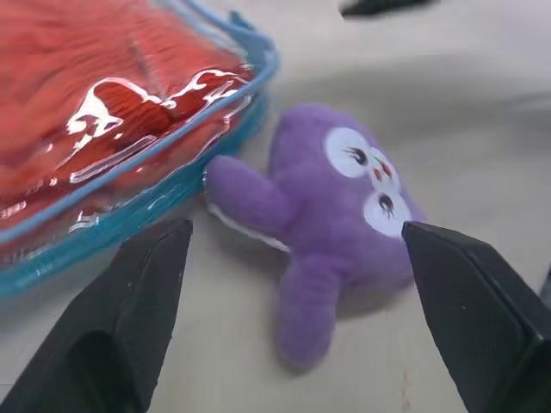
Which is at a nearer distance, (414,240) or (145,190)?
(414,240)

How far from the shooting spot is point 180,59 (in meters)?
0.159

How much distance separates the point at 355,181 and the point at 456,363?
0.083 metres

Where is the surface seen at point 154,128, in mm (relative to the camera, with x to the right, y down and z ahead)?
(-51, -34, 143)

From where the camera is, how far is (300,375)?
13.4cm

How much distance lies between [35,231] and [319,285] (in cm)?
10.9

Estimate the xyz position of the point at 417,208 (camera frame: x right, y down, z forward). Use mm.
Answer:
(69, 0, 165)

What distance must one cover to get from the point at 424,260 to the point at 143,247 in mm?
69

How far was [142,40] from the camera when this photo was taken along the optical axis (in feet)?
0.530

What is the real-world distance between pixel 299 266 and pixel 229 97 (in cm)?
8.0

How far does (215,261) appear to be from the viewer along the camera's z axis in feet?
0.491

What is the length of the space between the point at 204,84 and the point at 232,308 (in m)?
0.101

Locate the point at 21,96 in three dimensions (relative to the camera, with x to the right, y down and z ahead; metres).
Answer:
(-0.107, -0.047, 0.141)

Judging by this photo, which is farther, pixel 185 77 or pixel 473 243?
pixel 185 77

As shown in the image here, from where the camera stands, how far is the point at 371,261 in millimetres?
136

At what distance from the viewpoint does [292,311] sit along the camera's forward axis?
0.446 ft

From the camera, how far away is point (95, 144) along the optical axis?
13.5cm

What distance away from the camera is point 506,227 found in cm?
17.5

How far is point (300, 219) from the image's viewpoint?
0.141 metres

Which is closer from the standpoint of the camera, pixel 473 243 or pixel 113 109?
pixel 473 243
